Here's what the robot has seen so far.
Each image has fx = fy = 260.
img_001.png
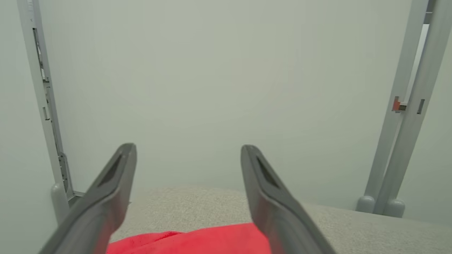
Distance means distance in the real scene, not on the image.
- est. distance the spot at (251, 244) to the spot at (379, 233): 250 millimetres
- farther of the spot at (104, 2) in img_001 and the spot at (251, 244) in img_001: the spot at (104, 2) in img_001
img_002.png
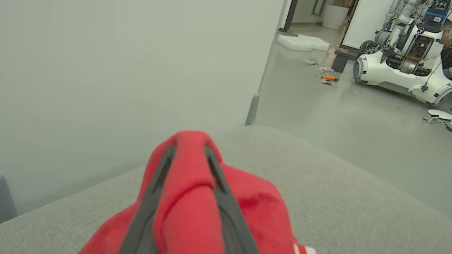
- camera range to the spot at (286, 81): 2358 millimetres
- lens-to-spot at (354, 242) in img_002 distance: 358 millimetres
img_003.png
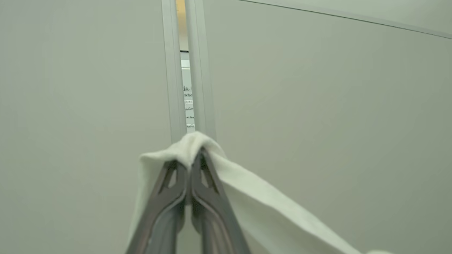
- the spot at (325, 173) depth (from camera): 587 millimetres
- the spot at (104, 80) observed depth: 447 millimetres
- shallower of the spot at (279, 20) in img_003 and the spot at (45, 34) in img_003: the spot at (45, 34) in img_003
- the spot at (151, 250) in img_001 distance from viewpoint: 272 millimetres
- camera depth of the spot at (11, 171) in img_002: 482 millimetres
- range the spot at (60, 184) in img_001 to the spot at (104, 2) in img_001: 546 millimetres
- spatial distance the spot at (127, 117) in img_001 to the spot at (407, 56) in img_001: 738 millimetres
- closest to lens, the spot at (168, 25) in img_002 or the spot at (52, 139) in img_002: the spot at (52, 139) in img_002
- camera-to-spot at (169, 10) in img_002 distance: 625 millimetres
